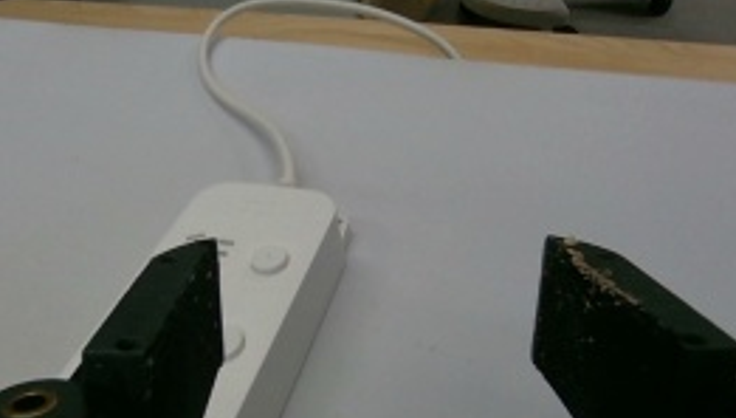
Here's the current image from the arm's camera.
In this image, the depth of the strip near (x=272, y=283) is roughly 0.227 meters.
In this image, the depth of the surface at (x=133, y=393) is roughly 0.067 meters.
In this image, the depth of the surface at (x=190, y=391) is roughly 0.082 meters.
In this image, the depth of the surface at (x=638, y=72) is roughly 0.441 meters.
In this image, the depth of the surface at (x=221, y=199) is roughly 0.269 meters.
